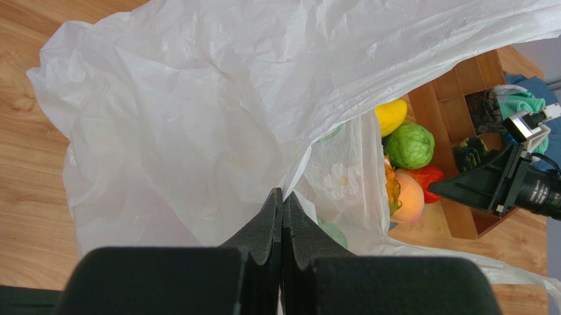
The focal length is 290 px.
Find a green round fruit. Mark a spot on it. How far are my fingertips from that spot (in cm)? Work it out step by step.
Where the fingertips would meet: at (283, 196), depth ~ 14.9 cm
Green round fruit: at (410, 143), depth ~ 42.0 cm
Forward = object depth - fingertip depth = 42.0 - 14.9 = 27.1 cm
Right of the fingertips ~ 18.7 cm
Down from the fingertips ~ -4.3 cm
Straight-line distance = sqrt(forward**2 + right**2 + down**2) = sqrt(27.1**2 + 18.7**2 + (-4.3)**2) = 33.2 cm
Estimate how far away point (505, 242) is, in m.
0.620
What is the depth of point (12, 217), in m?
0.268
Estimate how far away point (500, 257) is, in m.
0.605
